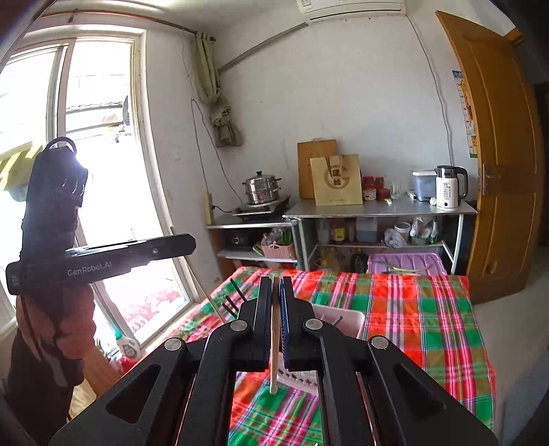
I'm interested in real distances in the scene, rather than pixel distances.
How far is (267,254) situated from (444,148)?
152.1 centimetres

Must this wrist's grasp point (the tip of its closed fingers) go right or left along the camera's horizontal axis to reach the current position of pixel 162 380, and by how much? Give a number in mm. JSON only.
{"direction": "left", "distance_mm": 34}

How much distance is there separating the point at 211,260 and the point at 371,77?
1876 millimetres

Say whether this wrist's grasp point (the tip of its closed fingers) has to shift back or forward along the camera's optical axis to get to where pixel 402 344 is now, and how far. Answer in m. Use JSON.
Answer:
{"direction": "forward", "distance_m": 0.199}

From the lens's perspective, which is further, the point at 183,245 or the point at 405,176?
the point at 405,176

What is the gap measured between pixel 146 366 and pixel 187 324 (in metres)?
0.556

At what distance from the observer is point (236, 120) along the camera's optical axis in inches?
65.20

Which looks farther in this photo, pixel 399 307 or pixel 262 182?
pixel 262 182

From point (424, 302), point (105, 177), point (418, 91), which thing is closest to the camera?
point (424, 302)

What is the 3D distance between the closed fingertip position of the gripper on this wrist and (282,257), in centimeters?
127.7

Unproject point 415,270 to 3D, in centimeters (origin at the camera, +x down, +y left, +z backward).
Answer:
(24.9, -88.0, -107.6)

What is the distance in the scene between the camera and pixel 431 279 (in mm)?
475

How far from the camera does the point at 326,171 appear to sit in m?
1.259

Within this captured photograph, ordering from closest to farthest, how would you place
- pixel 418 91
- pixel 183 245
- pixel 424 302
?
1. pixel 183 245
2. pixel 424 302
3. pixel 418 91

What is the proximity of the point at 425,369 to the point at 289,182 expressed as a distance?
1.583m

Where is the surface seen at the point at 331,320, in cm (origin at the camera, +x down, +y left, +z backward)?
(15.1, -9.8, -32.2)

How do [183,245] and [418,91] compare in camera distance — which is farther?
[418,91]

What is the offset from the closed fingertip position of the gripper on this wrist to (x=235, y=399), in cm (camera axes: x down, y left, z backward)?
(27.8, 7.1, -16.5)

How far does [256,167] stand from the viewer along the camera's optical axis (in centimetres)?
175.6

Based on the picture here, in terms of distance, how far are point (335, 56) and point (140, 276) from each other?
265.5cm

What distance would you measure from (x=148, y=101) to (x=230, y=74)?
2.707 feet

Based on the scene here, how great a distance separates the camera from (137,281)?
178.7cm

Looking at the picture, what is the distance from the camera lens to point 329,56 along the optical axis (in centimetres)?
114.7

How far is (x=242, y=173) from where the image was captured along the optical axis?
1.822 meters

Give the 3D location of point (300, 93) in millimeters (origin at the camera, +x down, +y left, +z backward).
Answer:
(-1051, -212, -1370)

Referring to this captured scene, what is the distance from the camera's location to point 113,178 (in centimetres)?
145.8

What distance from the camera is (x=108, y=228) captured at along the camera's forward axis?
144.0cm
